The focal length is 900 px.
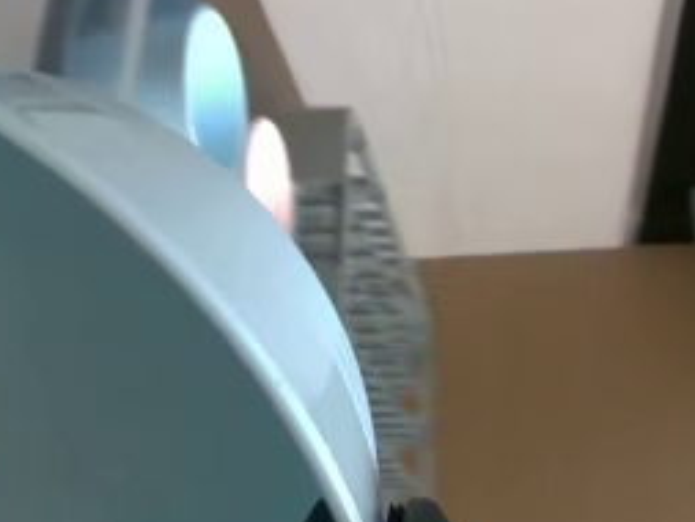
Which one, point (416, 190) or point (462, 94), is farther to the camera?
point (416, 190)

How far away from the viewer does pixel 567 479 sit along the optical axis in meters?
1.143

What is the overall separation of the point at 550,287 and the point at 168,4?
0.953 metres

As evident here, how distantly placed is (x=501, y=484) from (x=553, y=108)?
50.4 cm

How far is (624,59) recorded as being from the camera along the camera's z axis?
2.759 ft

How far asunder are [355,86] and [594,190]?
1.191 feet

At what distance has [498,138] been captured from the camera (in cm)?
97.7

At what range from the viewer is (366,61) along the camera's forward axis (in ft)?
2.809

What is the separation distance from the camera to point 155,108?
0.356 metres

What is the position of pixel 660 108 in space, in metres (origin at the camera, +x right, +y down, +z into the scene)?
(0.327, -0.160, 0.918)

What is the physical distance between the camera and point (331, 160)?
63.2 centimetres

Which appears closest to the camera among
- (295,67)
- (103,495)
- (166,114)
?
(103,495)

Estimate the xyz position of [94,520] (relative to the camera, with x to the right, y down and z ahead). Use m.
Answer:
(-0.038, 0.039, 0.137)

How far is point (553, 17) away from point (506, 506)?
0.638 meters

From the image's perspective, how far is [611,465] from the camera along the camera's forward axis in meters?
1.139

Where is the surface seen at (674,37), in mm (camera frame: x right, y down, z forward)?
(303, -208, 812)

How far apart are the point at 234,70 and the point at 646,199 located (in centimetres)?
82.5

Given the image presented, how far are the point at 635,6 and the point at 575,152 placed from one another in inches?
9.92

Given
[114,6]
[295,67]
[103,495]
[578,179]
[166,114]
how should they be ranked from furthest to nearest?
[578,179], [295,67], [166,114], [114,6], [103,495]

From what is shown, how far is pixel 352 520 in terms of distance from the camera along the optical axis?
2.95 inches

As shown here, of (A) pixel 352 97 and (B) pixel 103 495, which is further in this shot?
(A) pixel 352 97

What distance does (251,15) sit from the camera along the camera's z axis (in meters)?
0.751
